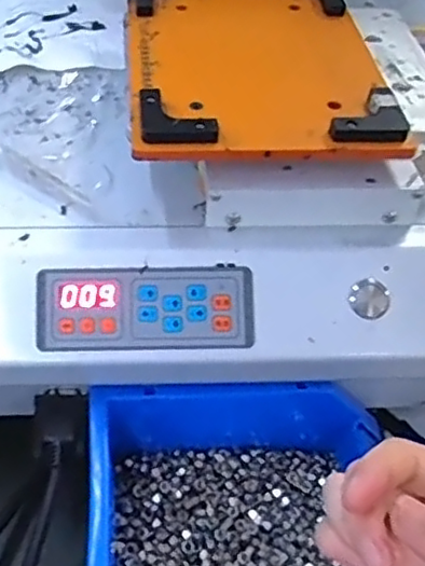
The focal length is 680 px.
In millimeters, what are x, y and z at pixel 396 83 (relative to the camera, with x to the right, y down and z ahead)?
(114, -125, 426)

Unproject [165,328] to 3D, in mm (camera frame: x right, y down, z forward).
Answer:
(-26, 24, 370)

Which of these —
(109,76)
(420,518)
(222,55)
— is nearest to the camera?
(420,518)

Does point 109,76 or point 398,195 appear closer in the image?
point 398,195

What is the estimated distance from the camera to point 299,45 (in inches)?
17.27

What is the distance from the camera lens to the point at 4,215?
37.9 centimetres

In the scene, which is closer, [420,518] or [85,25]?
[420,518]

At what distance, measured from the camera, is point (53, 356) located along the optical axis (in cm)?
36.5

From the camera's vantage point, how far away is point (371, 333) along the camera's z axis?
390 millimetres

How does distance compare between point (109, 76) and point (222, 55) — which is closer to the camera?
point (222, 55)

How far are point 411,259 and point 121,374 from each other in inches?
6.84

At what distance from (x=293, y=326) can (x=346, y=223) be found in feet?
0.218

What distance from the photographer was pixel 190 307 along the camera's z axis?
1.219ft

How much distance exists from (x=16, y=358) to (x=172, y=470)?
12.7 centimetres

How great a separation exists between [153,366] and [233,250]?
77mm

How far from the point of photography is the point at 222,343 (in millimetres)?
374

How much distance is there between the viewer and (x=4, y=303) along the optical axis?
1.184ft

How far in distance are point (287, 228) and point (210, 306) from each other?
6.3 centimetres

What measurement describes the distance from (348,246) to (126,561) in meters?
0.211

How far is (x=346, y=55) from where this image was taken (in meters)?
0.432

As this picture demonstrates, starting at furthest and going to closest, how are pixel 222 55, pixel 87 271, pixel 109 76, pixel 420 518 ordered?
pixel 109 76, pixel 222 55, pixel 87 271, pixel 420 518

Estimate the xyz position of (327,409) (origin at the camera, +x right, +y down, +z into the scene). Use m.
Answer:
(0.072, 0.079, 0.461)

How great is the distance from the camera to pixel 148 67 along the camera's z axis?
15.94 inches
